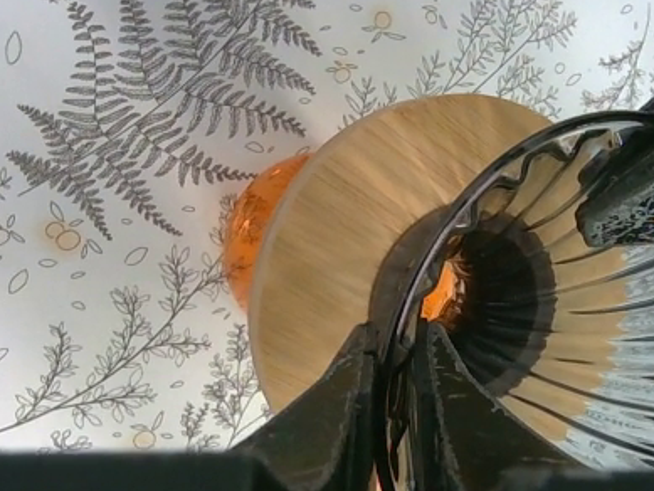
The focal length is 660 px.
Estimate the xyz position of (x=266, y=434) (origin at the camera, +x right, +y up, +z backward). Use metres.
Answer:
(-0.008, -0.025, -0.088)

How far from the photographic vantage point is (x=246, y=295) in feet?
1.005

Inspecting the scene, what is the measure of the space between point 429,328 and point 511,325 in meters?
0.064

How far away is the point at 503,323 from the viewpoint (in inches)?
7.68

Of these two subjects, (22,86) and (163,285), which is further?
(163,285)

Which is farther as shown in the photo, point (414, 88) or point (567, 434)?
point (414, 88)

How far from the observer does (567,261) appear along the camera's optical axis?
7.21 inches

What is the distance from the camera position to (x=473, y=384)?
10.5 cm

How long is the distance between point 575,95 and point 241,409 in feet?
0.802

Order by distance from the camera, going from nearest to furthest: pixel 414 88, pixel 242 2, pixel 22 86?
pixel 22 86 < pixel 242 2 < pixel 414 88

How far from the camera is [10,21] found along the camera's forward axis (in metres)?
0.267

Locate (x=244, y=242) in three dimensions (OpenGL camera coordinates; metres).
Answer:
(-0.036, 0.001, -0.304)

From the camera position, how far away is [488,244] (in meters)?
0.186

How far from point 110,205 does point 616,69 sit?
0.281 meters

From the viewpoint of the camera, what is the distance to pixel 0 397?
0.281m

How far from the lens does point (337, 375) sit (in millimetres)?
111

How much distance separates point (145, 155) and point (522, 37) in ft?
0.657

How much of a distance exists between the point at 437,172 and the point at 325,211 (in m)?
0.033

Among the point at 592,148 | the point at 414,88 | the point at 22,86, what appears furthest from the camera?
the point at 414,88

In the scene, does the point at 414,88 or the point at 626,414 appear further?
the point at 414,88

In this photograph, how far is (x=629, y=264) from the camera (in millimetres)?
175

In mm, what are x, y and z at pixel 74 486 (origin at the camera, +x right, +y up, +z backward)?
(-13, -12, -35)
